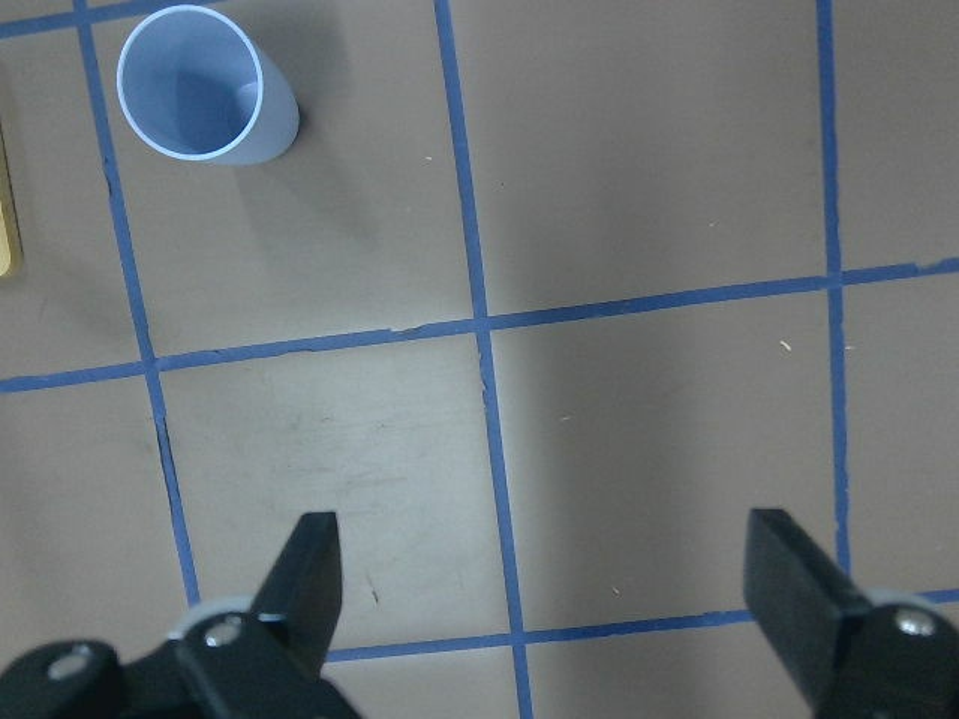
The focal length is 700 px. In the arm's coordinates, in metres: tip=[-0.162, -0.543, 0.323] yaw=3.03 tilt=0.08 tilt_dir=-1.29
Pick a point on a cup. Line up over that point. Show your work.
Cup: at (204, 98)
Spot straight below the gripper: (533, 347)
Gap right in the image ≈ -0.208 m
Gap up in the image ≈ 0.166 m
Image right, in the arm's axes = (cos(yaw), sin(yaw)) = (cos(3.03), sin(3.03)) = (-0.994, 0.111)
Image up, in the arm's axes = (-sin(yaw), cos(yaw)) = (-0.111, -0.994)
Move = gap right × image right + gap up × image up = -0.208 × (-0.994, 0.111) + 0.166 × (-0.111, -0.994) = (0.188, -0.188) m
Goal = tip + move = (-0.162, -0.543) + (0.188, -0.188) = (0.026, -0.731) m
Length of the move = √(0.188² + (-0.188)²) = 0.266 m
Lined up before moving (within 0.02 m)? 0.266 ≥ 0.02, so no
